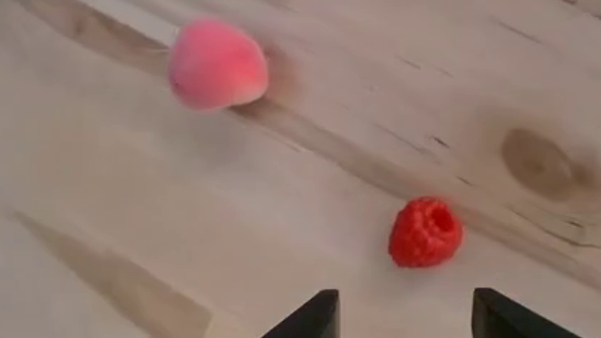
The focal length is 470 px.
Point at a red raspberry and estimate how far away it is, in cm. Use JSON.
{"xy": [427, 235], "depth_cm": 15.1}
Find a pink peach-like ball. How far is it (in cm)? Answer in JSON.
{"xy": [217, 64], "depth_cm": 15.3}
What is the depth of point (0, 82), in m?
0.209
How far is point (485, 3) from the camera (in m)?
0.150
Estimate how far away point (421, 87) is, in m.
0.161
